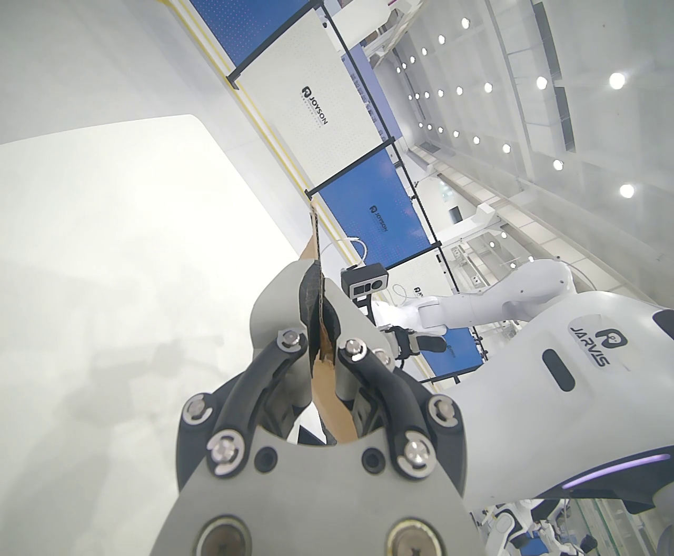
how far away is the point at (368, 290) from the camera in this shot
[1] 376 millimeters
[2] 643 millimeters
1
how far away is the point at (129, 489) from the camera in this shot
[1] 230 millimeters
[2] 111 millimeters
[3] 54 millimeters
1
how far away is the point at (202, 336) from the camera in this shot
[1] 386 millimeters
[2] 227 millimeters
1
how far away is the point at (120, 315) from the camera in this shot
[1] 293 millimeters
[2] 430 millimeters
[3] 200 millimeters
1
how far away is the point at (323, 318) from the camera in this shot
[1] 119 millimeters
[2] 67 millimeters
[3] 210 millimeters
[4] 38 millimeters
1
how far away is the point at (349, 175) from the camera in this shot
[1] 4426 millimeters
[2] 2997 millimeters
2
